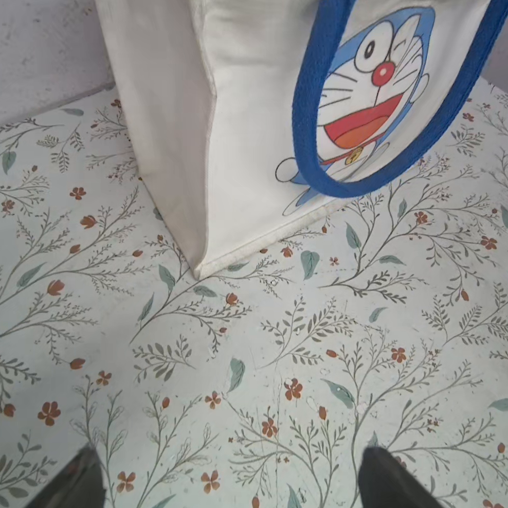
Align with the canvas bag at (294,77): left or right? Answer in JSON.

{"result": "right"}

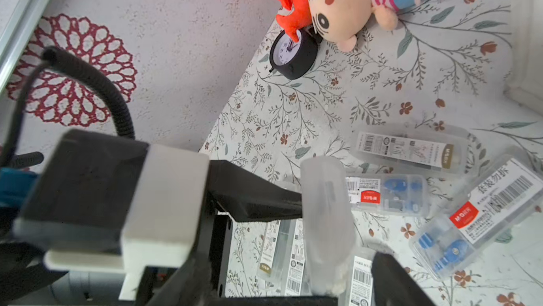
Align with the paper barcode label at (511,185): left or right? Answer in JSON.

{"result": "right"}

